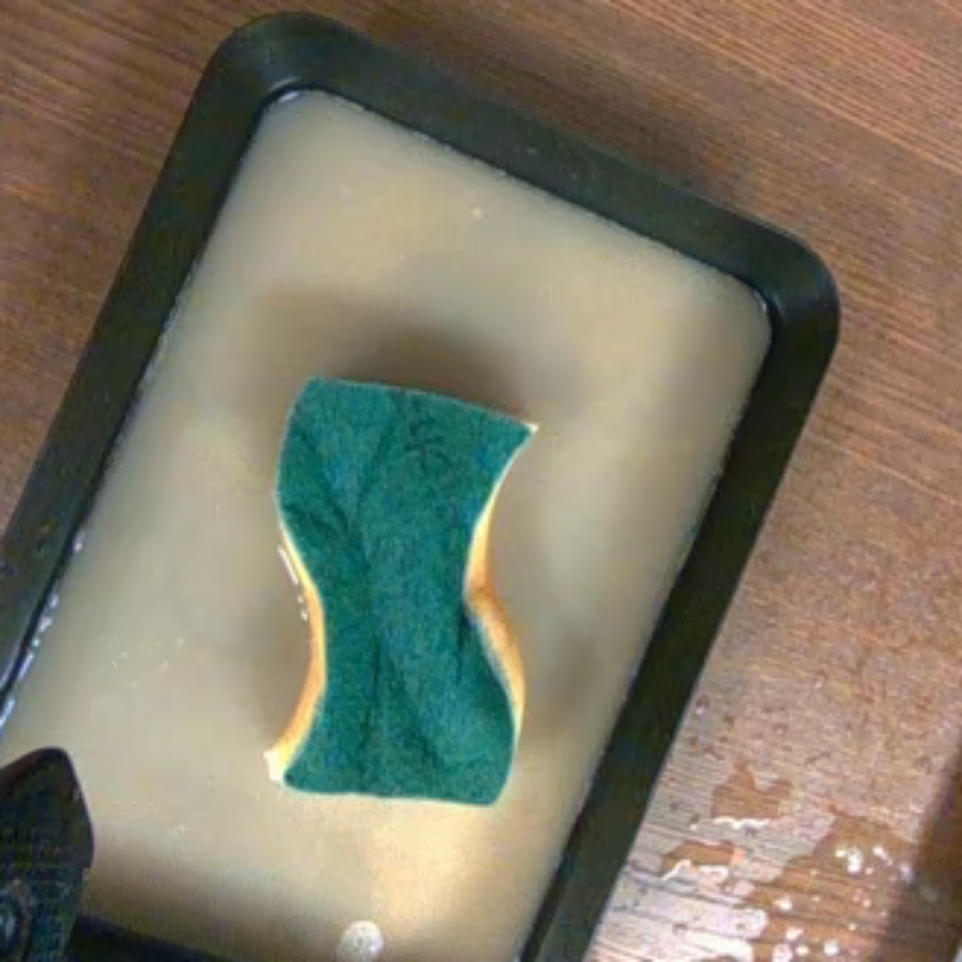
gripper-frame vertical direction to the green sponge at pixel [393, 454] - down
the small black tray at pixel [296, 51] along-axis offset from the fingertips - 22 centimetres
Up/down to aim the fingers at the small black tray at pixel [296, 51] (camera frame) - up
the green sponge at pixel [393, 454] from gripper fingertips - 18 centimetres
